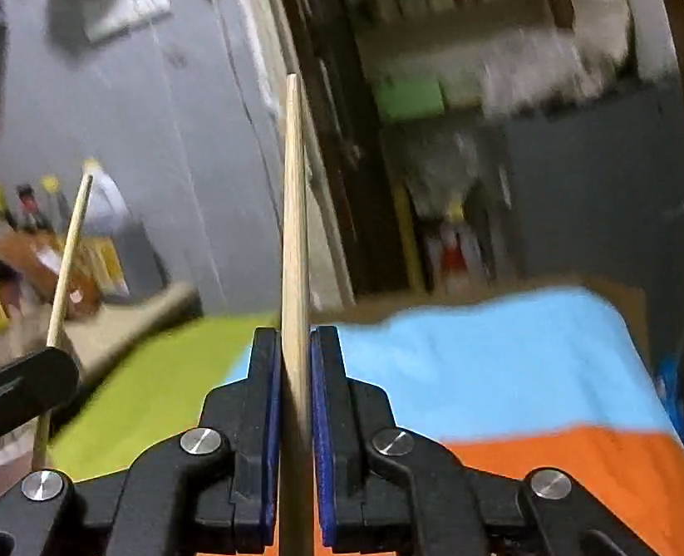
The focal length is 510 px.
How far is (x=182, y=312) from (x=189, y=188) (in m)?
0.212

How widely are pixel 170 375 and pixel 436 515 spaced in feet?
1.565

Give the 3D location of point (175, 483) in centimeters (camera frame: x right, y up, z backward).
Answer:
(-2.4, -3.2, -7.0)

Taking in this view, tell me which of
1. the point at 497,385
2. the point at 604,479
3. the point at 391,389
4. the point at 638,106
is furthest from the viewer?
the point at 638,106

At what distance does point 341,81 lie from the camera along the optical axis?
4.735ft

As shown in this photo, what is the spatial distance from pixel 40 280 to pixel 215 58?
0.461m

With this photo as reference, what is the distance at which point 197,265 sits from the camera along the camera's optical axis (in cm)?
86.1

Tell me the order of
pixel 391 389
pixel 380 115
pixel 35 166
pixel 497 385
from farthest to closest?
pixel 380 115, pixel 35 166, pixel 391 389, pixel 497 385

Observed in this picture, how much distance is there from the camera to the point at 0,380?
0.126 m

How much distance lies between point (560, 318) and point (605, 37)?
4.004ft

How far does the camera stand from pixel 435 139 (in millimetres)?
1904

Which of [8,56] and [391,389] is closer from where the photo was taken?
[391,389]

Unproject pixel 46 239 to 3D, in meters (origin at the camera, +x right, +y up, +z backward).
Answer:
(-0.541, 0.058, -0.827)

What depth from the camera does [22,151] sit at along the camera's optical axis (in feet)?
2.808

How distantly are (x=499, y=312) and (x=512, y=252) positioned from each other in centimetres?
89.1

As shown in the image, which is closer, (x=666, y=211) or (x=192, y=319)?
(x=192, y=319)

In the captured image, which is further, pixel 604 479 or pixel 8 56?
pixel 8 56

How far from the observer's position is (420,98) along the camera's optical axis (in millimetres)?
1771

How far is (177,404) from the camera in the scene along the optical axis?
0.440 m

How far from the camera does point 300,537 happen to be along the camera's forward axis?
9.6 centimetres

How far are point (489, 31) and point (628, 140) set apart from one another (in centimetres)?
102.3

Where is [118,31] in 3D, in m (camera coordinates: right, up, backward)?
(-0.376, 0.414, -0.733)

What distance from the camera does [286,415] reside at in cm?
10.3
